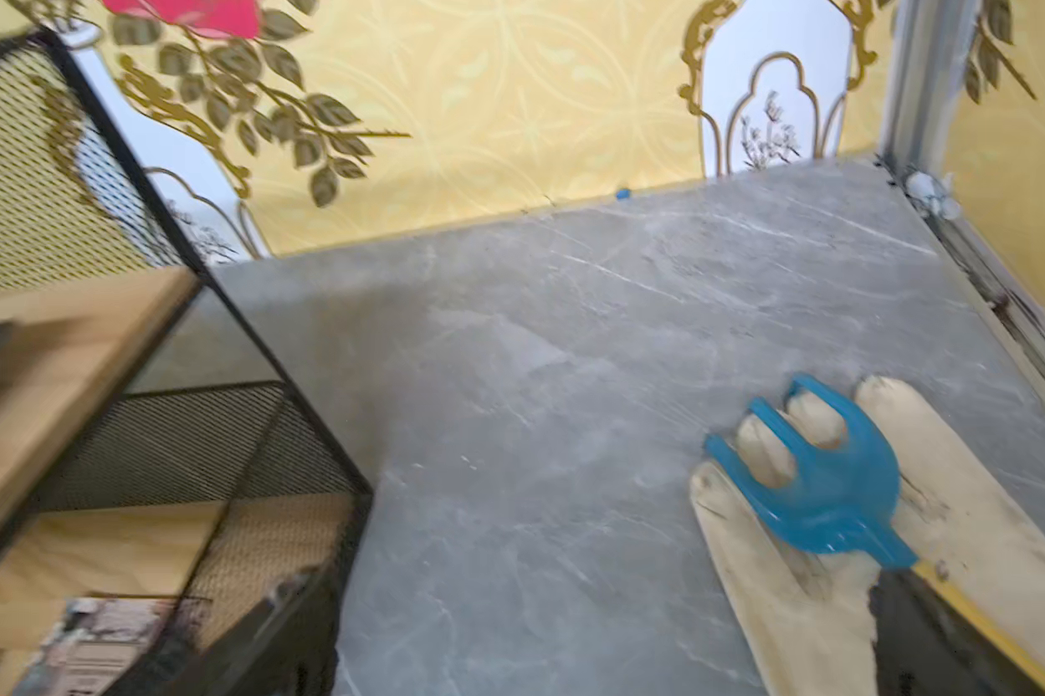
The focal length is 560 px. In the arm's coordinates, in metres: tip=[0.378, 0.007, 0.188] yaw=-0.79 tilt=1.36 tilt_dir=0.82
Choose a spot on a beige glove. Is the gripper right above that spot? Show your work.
Beige glove: pixel (989, 552)
Where the gripper would land: below the image
Error right in the image: about 0.143 m
Error up in the image: about 0.079 m
Image right, in the arm's axes = (cos(yaw), sin(yaw)) = (cos(-0.79), sin(-0.79)) = (0.704, -0.710)
Image up, in the arm's axes = (-sin(yaw), cos(yaw)) = (0.710, 0.704)
Move = error right * image right + error up * image up = 0.143 * (0.704, -0.710) + 0.079 * (0.710, 0.704) = (0.157, -0.046) m
New position = tip + move = (0.378, 0.007) + (0.157, -0.046) = (0.535, -0.039) m
Distance to move = sqrt(0.157^2 + (-0.046)^2) = 0.164 m
Lined up (within 0.02 m)? 0.164 >= 0.02, so no
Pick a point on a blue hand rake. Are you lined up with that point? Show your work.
Blue hand rake: pixel (824, 483)
Where the gripper would land: below the image
Error right in the image: about 0.080 m
Error up in the image: about 0.106 m
Image right, in the arm's axes = (cos(yaw), sin(yaw)) = (cos(-0.79), sin(-0.79)) = (0.704, -0.710)
Image up, in the arm's axes = (-sin(yaw), cos(yaw)) = (0.710, 0.704)
Move = error right * image right + error up * image up = 0.080 * (0.704, -0.710) + 0.106 * (0.710, 0.704) = (0.132, 0.018) m
New position = tip + move = (0.378, 0.007) + (0.132, 0.018) = (0.510, 0.025) m
Distance to move = sqrt(0.132^2 + 0.018^2) = 0.133 m
Lined up (within 0.02 m)? 0.133 >= 0.02, so no
